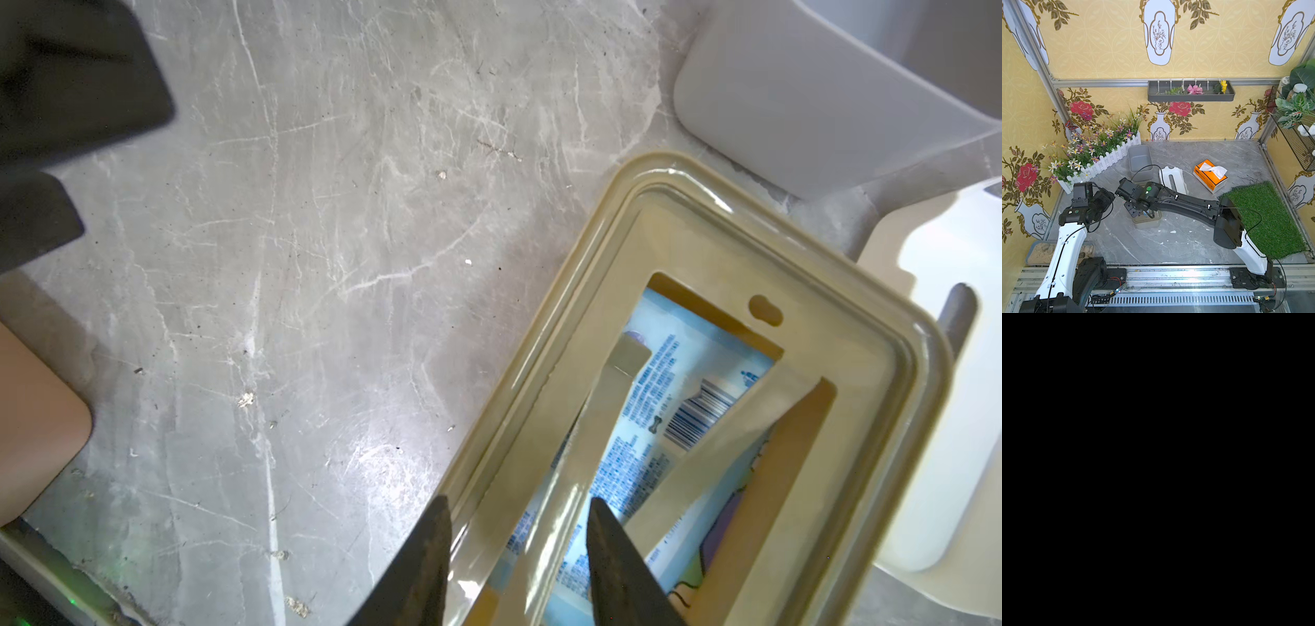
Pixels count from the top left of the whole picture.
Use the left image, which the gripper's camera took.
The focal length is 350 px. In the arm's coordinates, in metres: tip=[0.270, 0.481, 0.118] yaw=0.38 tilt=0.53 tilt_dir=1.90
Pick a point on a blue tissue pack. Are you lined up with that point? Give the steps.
Blue tissue pack: at (667, 389)
Where the gripper would land: (510, 480)
Error right in the picture ≈ 0.060 m
Error up in the picture ≈ 0.027 m
Picture right, in the arm's axes = (cos(yaw), sin(yaw)) = (cos(0.38), sin(0.38)) = (0.929, 0.371)
Picture up, in the arm's axes = (-sin(yaw), cos(yaw)) = (-0.371, 0.929)
Move = error right × picture right + error up × picture up = 0.060 × (0.929, 0.371) + 0.027 × (-0.371, 0.929) = (0.046, 0.047) m
Goal = tip + move = (0.270, 0.481) + (0.046, 0.047) = (0.316, 0.528) m
Distance to move = √(0.046² + 0.047²) = 0.066 m
Lined up (within 0.02 m)? 0.066 ≥ 0.02, so no
